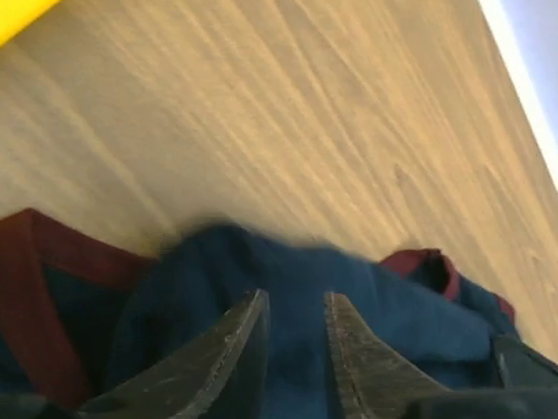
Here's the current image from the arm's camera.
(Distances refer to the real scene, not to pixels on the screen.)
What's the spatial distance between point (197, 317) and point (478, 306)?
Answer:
205 millimeters
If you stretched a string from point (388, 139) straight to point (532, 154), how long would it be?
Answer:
166 millimeters
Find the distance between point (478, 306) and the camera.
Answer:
323 millimeters
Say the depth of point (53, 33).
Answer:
188 millimeters
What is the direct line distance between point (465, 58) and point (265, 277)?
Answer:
217 millimeters
